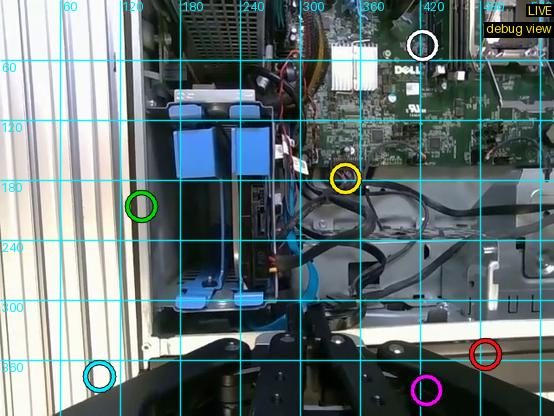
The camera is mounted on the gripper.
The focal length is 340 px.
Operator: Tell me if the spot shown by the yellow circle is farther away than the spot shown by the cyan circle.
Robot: yes
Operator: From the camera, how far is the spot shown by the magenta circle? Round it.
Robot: 9 centimetres
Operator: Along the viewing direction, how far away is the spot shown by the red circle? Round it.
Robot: 19 centimetres
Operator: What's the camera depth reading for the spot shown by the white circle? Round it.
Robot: 33 centimetres
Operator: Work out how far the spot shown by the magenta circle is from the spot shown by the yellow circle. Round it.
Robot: 25 centimetres
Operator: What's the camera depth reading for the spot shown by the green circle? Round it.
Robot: 18 centimetres
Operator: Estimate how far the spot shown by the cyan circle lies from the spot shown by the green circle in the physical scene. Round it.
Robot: 10 centimetres
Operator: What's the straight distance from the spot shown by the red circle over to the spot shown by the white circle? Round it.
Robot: 28 centimetres
